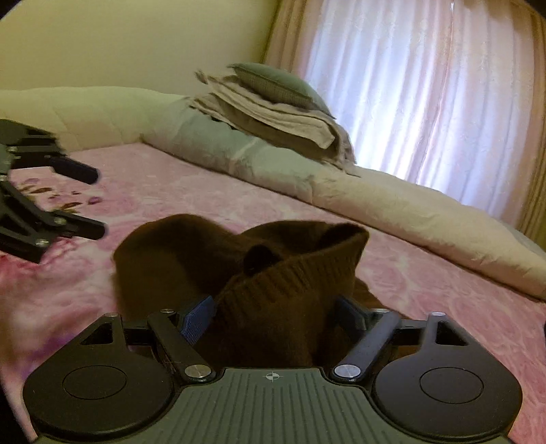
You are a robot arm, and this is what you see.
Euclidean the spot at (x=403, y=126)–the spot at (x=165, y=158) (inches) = 56
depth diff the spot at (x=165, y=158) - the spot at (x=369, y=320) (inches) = 27
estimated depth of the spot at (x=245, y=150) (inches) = 29
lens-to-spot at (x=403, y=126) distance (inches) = 55
